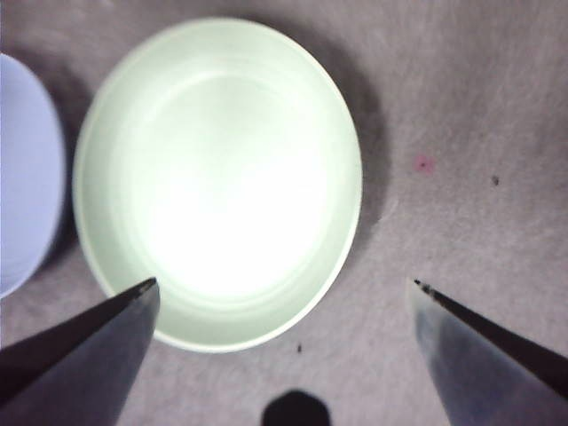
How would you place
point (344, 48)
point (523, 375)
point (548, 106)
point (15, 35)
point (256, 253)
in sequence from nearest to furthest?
point (523, 375) < point (548, 106) < point (344, 48) < point (256, 253) < point (15, 35)

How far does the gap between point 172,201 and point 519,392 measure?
0.243 m

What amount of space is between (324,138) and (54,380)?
7.62 inches

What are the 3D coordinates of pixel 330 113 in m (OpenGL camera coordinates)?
(0.022, 0.056, -0.228)

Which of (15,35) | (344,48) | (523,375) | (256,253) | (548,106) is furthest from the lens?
(15,35)

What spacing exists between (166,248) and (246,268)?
0.064 metres

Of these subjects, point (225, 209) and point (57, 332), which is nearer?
point (57, 332)

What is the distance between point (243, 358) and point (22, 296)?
209 millimetres

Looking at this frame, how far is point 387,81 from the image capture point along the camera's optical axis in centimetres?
23.2

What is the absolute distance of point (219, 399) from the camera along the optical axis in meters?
0.274

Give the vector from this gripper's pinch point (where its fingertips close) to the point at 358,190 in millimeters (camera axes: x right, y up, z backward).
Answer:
(36, 37, -81)

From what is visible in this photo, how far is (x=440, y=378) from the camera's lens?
11.5cm

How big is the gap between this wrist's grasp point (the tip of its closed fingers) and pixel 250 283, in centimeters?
13.5

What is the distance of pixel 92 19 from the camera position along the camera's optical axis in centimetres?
30.7

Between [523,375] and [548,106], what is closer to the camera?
[523,375]

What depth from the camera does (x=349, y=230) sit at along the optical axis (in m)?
0.225

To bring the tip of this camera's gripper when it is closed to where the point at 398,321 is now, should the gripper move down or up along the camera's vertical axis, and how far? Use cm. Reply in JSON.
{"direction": "down", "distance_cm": 3.8}

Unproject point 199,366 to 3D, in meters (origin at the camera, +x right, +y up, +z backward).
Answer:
(-0.064, -0.108, -0.279)

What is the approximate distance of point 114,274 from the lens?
30.0 centimetres

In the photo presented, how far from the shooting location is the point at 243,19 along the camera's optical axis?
0.869 feet

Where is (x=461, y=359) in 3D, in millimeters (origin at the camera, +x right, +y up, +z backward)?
(44, -38, -104)

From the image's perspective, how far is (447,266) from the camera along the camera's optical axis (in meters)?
0.222

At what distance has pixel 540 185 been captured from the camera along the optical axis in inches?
8.12

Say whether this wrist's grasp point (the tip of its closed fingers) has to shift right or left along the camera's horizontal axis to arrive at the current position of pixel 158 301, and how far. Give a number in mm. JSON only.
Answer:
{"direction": "left", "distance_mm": 43}

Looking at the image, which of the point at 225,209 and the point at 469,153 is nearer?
the point at 469,153

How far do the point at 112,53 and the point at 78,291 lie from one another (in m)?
0.185

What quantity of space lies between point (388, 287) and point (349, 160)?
0.078m
